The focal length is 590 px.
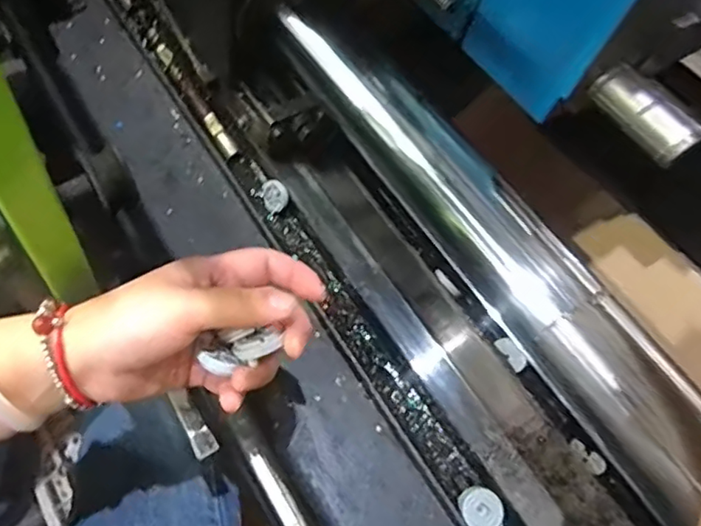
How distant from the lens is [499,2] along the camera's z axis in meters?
0.404

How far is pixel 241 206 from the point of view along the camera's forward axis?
1.789ft

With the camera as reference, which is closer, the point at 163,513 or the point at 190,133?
the point at 163,513

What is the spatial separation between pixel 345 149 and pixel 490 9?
0.677 feet

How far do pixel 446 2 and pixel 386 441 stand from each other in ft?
1.055

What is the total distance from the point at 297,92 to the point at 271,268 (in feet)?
0.820

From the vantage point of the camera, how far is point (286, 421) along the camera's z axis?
0.468 m

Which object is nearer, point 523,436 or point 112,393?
point 112,393

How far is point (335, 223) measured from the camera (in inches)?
20.61

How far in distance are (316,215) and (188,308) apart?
0.879ft

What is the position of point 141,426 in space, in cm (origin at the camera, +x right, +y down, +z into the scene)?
(-18.9, 14.6, 51.2)

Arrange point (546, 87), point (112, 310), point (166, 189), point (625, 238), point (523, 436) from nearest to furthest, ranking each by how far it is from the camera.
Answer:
point (112, 310)
point (546, 87)
point (523, 436)
point (166, 189)
point (625, 238)

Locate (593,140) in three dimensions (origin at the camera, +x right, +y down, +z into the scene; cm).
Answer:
(31.1, -16.3, 81.3)

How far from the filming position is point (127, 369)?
0.938 feet

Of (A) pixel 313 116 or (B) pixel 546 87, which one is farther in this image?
(A) pixel 313 116

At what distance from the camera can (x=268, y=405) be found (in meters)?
0.472

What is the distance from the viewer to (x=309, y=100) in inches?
20.38

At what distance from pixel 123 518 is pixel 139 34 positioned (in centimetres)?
48.8

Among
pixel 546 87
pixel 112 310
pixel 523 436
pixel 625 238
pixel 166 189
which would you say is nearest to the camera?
pixel 112 310

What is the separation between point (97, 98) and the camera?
0.573m

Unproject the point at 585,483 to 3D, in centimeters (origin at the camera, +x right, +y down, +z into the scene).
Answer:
(16.9, 16.1, 47.1)

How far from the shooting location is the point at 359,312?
1.697 feet

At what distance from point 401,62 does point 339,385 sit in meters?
0.433
